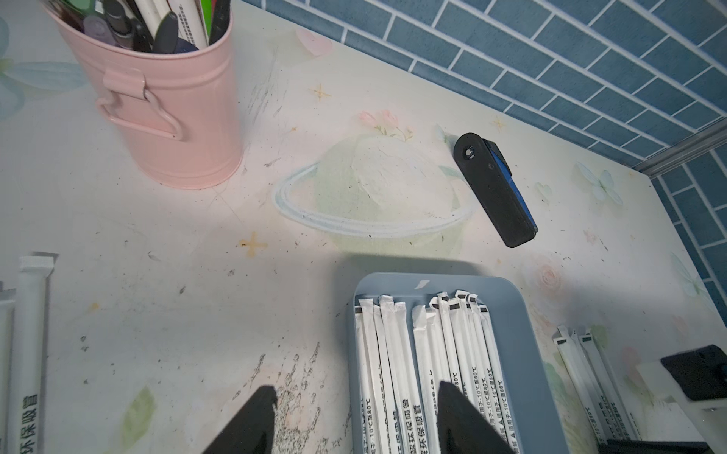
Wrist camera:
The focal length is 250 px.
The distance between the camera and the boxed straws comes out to 9 in.
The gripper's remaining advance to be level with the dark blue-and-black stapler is 11 in.
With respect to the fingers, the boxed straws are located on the right.
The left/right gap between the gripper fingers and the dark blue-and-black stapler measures 7 in right.
